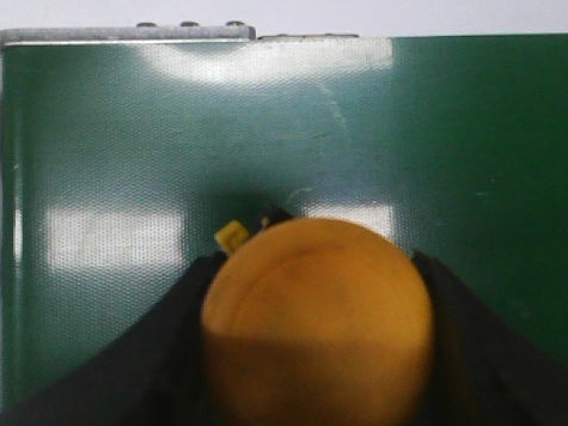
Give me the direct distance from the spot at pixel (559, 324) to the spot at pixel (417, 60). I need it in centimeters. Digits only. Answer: 9.4
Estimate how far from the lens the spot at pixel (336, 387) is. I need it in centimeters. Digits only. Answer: 9.9
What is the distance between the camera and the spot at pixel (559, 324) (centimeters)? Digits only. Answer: 18.3
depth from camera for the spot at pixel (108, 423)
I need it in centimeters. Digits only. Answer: 6.9
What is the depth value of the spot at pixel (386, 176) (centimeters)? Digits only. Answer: 18.2
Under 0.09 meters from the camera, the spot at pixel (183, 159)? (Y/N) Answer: N
